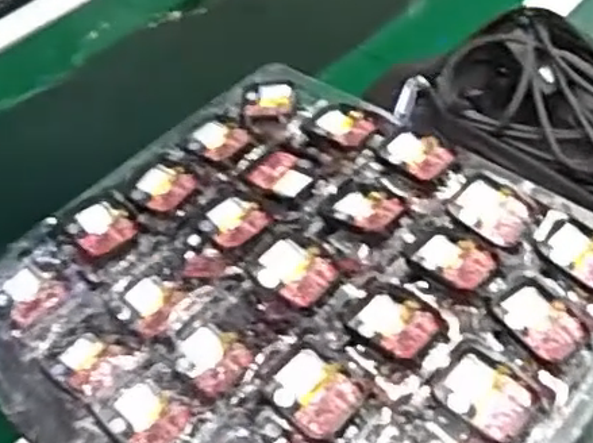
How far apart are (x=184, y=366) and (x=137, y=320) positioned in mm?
43

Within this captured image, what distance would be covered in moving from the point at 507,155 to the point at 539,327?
6.95 inches

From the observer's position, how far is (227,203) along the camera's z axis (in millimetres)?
459

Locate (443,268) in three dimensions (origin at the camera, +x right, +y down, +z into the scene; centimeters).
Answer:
(7.5, 2.3, 41.2)

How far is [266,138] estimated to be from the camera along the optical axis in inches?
19.49

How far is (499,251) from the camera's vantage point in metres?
0.42

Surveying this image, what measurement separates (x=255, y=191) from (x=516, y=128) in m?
0.21

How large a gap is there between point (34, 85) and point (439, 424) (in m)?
0.76

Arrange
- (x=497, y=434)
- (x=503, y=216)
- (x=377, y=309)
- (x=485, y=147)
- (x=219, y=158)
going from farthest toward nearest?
(x=485, y=147) > (x=219, y=158) > (x=503, y=216) > (x=377, y=309) > (x=497, y=434)

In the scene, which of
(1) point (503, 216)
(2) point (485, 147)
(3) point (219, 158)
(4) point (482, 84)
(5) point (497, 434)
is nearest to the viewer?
(5) point (497, 434)

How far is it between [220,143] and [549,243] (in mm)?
202

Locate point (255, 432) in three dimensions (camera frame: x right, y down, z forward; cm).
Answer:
(-1.9, 9.6, 37.2)

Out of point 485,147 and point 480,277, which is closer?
point 480,277

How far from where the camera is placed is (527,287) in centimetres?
40.5

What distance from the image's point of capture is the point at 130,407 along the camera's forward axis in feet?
1.28

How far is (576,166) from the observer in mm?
539

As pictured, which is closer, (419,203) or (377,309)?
(377,309)

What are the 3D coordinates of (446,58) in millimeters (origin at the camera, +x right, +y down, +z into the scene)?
(115, -125, 608)

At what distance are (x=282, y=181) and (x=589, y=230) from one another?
0.554ft

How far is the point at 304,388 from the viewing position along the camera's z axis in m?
0.37

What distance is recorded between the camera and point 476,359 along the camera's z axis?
0.38 metres

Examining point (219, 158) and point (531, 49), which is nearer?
point (219, 158)

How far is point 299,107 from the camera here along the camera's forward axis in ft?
1.68
